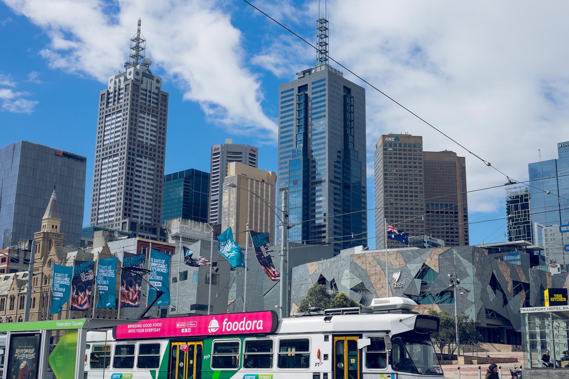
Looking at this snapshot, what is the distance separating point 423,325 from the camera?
59.9 feet

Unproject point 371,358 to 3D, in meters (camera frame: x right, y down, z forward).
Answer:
(2.59, 5.01, 17.61)

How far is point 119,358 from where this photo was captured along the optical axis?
23.4 m

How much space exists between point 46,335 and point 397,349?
14432 millimetres

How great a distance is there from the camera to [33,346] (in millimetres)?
24125

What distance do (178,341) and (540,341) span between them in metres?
19.0

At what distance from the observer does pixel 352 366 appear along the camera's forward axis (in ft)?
58.3

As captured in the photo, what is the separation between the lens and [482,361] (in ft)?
184

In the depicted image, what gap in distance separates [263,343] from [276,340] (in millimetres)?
490

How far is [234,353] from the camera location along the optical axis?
66.5 ft

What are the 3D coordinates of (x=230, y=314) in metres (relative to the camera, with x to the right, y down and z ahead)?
(-1.86, 4.35, 20.61)

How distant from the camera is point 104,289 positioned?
51656mm

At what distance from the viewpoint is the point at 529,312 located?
101 feet

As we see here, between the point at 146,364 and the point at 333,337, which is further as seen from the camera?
the point at 146,364

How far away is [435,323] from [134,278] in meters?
41.5

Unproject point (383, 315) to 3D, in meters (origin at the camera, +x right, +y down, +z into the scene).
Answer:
(3.00, 3.81, 18.00)

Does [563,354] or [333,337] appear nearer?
[333,337]

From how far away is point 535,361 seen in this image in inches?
1187

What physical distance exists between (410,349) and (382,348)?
1.00 metres

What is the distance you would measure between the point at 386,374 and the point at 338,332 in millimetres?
1918

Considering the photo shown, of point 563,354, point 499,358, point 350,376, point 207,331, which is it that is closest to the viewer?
point 350,376

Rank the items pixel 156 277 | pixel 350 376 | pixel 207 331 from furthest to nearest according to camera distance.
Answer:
pixel 156 277, pixel 207 331, pixel 350 376

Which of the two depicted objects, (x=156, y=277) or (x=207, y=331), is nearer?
(x=207, y=331)
